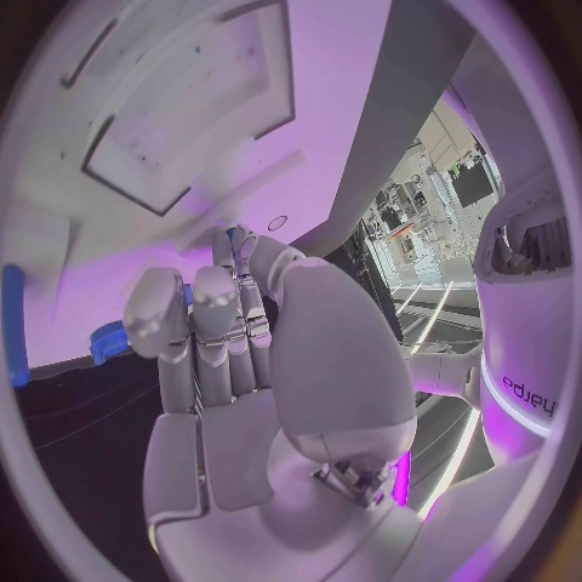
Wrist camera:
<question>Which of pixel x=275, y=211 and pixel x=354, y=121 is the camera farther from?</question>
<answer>pixel x=275, y=211</answer>
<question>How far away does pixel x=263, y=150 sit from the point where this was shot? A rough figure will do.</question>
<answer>roughly 81 millimetres</answer>
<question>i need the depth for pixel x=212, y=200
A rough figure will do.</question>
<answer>roughly 92 millimetres</answer>
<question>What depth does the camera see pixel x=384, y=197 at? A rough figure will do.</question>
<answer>roughly 2414 millimetres</answer>
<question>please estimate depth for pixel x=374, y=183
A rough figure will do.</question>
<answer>roughly 231 millimetres</answer>
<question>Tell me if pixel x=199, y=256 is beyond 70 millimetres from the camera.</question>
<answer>yes</answer>
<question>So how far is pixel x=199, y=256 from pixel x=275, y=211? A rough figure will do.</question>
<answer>roughly 79 millimetres</answer>
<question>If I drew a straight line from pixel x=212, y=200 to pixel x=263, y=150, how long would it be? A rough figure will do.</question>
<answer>roughly 40 millimetres</answer>
